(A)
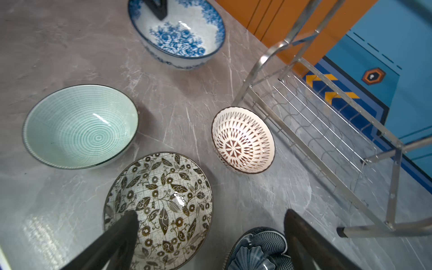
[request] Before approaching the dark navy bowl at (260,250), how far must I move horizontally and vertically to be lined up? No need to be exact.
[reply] 7 centimetres right, 15 centimetres down.
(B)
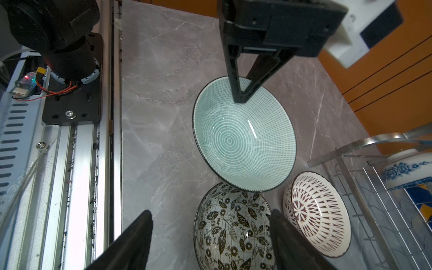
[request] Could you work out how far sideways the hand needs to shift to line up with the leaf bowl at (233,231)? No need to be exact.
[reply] 3 centimetres right.
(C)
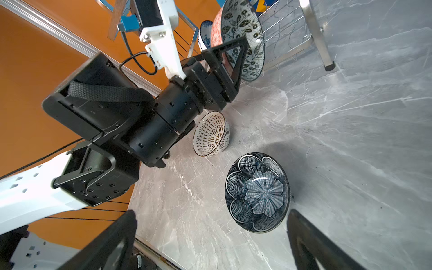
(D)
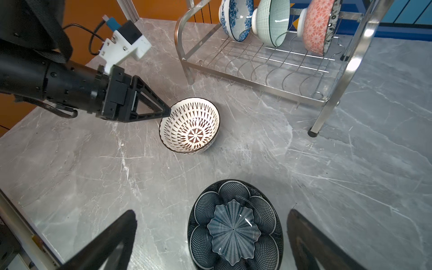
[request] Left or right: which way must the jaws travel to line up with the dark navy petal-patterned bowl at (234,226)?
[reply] Right.
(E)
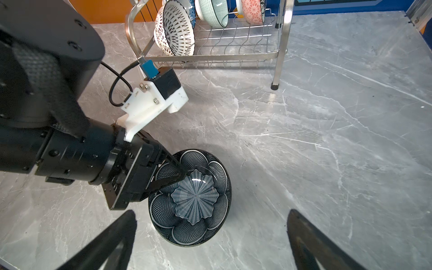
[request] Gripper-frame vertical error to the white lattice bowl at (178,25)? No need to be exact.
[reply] 14 centimetres up.
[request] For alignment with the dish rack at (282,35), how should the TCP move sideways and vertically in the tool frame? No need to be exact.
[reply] 12 centimetres right, 11 centimetres up.
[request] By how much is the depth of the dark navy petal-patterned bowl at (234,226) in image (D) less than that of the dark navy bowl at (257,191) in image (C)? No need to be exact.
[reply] 6 centimetres.
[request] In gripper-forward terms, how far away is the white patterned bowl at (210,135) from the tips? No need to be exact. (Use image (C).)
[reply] 32 centimetres.
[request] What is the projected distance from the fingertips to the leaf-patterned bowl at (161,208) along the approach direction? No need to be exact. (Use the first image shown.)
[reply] 8 centimetres.
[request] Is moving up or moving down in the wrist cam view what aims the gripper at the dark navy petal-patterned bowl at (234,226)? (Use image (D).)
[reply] Down.
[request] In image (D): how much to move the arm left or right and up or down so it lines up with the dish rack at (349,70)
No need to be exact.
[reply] 17 centimetres right, 7 centimetres up.
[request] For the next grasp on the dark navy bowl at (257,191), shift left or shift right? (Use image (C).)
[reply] Right.
